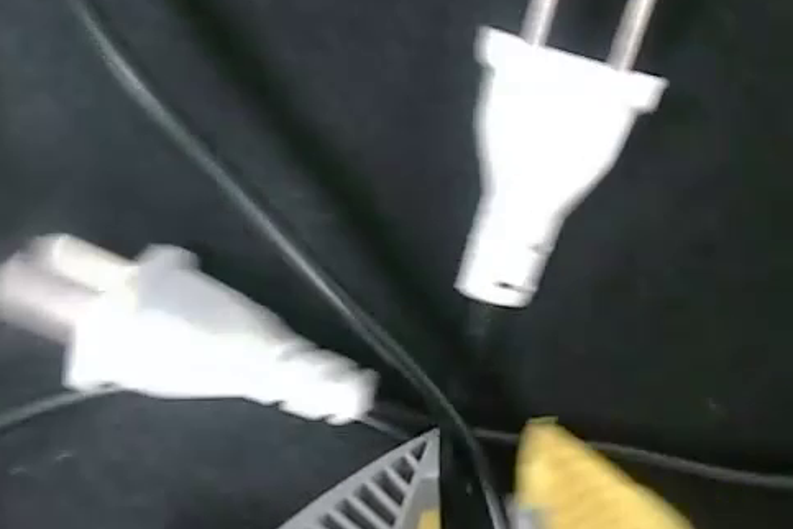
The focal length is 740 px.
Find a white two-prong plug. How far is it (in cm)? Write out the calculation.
Location: (547, 117)
Edges: (475, 121), (629, 134)
Apparent span = sqrt((629 - 475)**2 + (134 - 121)**2) = 155 px
Actual span ~ 2.0 cm
Depth = focal length * actual span / apparent span = 740 * 2.0 / 155 = 9.5 cm
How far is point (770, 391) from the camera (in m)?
0.109
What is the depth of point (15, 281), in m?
0.104
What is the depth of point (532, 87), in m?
0.095
